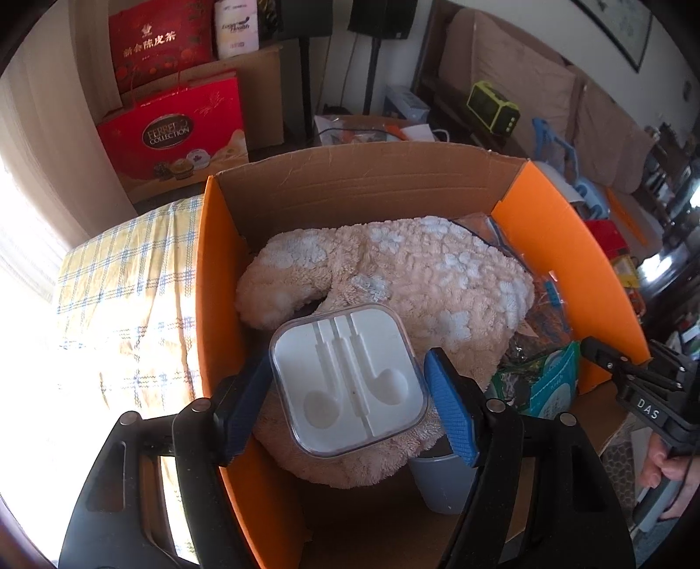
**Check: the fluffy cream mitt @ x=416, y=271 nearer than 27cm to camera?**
Yes.

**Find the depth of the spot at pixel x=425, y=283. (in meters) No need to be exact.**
0.17m.

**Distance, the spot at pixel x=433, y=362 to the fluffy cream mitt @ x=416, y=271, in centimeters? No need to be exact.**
9cm.

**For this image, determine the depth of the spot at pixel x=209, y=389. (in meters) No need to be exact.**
0.09m.

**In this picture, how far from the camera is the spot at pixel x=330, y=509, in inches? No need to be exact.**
5in.

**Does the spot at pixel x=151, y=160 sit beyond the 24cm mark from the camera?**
Yes.

